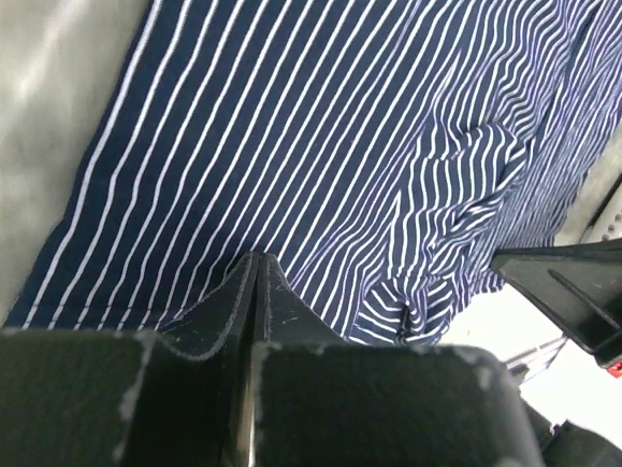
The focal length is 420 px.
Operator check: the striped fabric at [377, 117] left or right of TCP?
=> Right
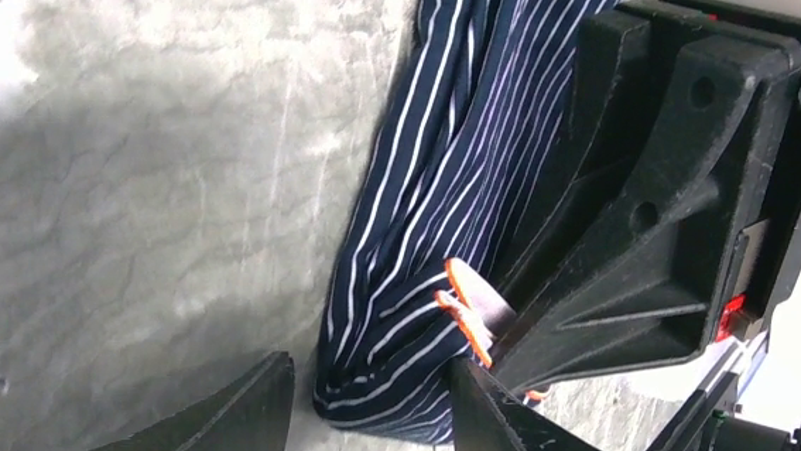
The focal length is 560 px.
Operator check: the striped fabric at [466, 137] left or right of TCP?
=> Right
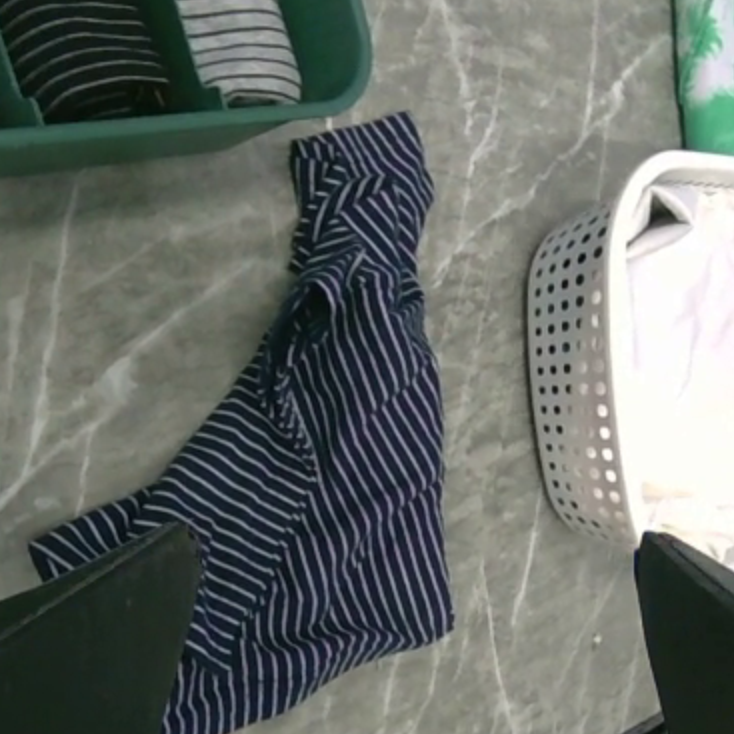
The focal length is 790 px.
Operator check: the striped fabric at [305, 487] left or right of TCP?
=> Left
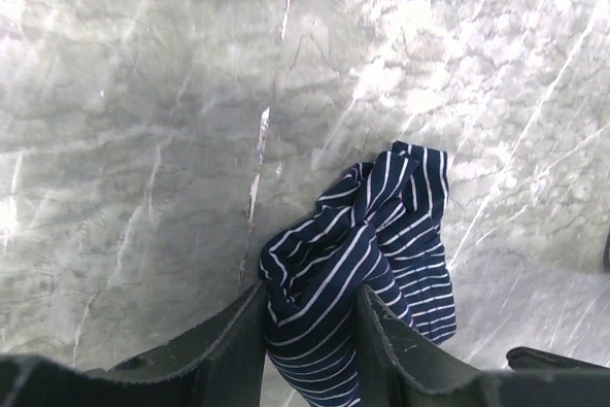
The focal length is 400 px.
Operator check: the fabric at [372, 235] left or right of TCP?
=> Right
